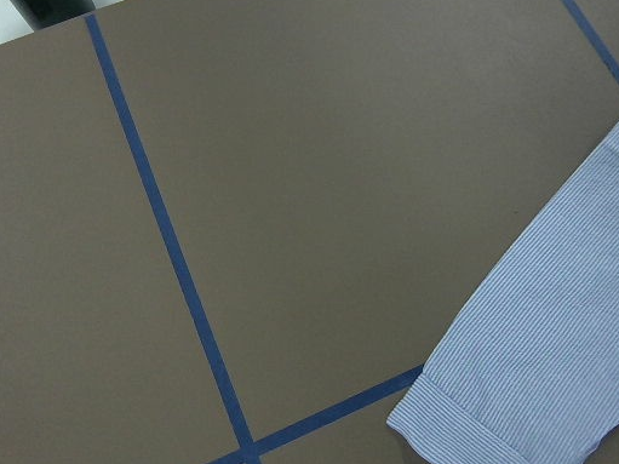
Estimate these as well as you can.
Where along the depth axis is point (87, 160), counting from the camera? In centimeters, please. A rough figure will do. 47 centimeters
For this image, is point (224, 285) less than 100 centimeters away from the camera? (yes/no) yes
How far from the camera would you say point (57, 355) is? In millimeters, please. 420 millimeters
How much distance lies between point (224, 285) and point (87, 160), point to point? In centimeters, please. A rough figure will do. 16 centimeters
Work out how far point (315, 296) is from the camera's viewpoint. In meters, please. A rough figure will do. 0.43 meters
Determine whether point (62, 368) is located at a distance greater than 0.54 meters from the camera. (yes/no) no
